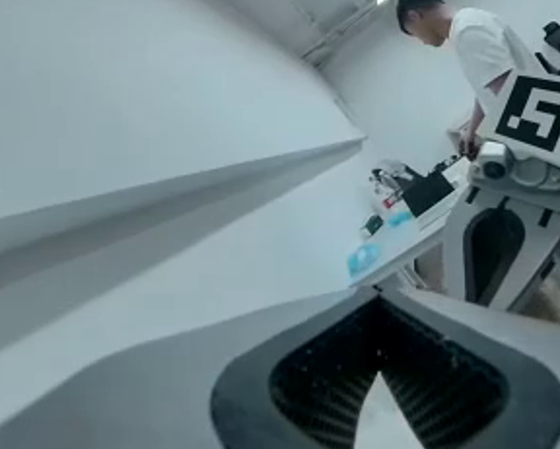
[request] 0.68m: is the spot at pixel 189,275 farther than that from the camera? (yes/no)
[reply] yes
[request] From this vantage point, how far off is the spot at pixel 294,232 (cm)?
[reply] approx. 149.9cm
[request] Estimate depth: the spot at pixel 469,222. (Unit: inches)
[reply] approx. 7.5in
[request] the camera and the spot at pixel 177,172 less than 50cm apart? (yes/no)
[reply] no
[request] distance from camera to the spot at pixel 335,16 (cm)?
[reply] approx. 358.0cm
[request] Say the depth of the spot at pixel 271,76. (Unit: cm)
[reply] approx. 216.4cm
